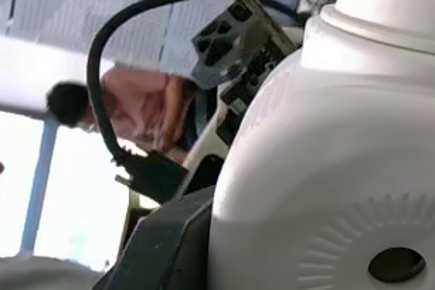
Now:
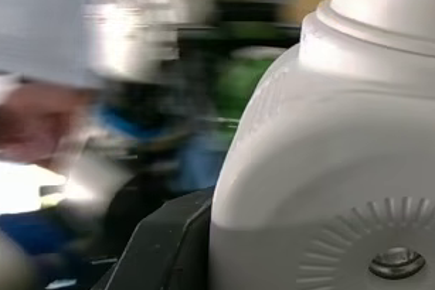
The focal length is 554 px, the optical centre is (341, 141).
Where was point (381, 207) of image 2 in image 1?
moved
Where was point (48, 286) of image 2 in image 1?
out of view
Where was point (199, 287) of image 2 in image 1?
on the gripper
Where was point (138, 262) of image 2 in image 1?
on the gripper
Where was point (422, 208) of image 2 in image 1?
moved
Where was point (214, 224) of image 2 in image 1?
on the gripper
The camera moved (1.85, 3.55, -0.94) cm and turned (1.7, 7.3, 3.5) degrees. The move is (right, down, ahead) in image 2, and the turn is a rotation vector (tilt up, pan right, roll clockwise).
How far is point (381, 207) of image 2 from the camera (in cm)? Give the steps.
Same point in image 1: it moved, so can't triangulate
Depth by eye ≈ 7.3 cm
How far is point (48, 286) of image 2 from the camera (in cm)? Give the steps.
Same point in image 1: out of view, so can't triangulate
Depth by eye ≈ 35.7 cm
